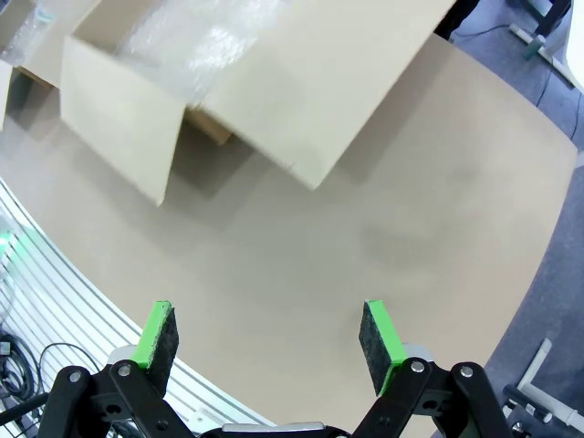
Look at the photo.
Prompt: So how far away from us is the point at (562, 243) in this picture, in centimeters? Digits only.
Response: 120.7

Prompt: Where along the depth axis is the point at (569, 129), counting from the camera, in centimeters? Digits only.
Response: 124.9

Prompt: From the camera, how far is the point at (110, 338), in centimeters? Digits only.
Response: 55.3

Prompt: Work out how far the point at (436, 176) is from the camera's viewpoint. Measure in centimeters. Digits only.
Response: 39.9

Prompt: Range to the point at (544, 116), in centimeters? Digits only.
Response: 39.7

